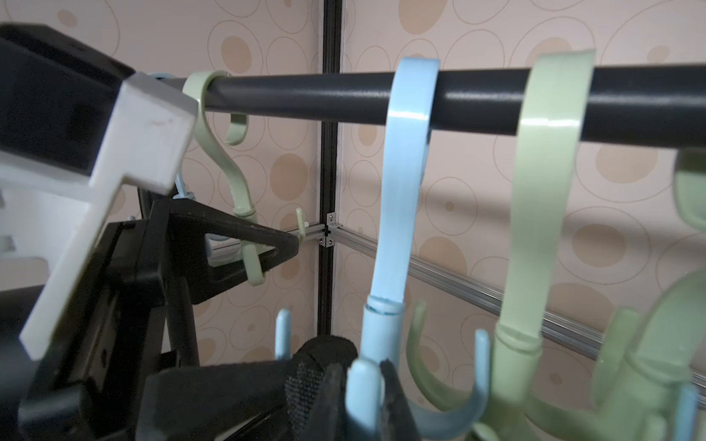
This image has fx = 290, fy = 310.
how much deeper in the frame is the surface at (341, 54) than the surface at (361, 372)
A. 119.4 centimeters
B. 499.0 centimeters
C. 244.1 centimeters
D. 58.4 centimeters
D.
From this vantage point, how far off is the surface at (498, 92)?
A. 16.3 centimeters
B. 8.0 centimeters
B.
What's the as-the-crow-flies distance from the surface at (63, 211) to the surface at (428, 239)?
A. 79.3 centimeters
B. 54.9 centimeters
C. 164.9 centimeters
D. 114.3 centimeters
B.
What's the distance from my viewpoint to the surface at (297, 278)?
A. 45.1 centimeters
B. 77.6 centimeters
B.
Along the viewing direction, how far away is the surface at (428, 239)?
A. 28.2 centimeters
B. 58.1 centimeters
B.
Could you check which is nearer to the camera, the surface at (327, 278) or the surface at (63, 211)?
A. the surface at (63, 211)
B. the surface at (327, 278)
A.
